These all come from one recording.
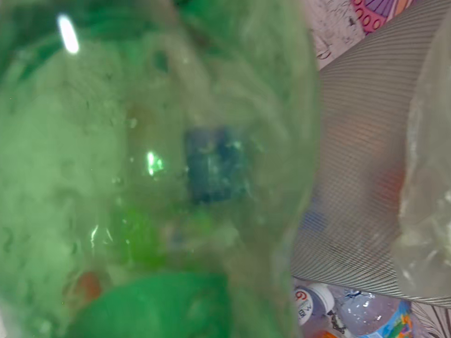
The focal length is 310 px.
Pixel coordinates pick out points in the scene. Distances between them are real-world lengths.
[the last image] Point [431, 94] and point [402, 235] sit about 0.074 metres from each other.
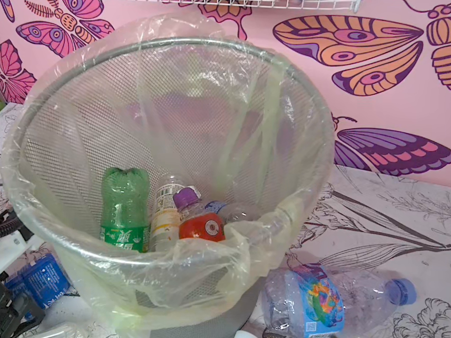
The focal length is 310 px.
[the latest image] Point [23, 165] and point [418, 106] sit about 0.548 metres from each other.
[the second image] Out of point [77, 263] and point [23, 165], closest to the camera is point [77, 263].
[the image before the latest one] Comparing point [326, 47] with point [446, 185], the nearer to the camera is point [446, 185].
